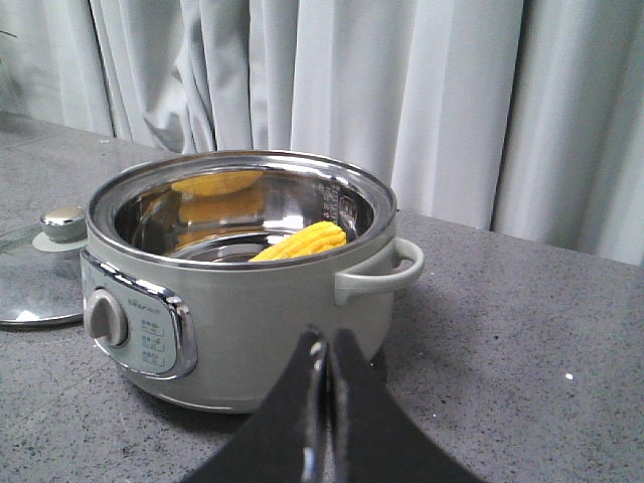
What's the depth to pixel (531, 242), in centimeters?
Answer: 63.3 cm
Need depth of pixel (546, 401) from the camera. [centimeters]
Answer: 38.2 cm
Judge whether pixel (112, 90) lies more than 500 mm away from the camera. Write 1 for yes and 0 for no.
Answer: 1
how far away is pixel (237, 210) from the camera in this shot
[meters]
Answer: 0.504 m
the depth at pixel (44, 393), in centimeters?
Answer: 37.8 cm
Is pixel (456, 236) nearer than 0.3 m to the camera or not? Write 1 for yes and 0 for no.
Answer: 0
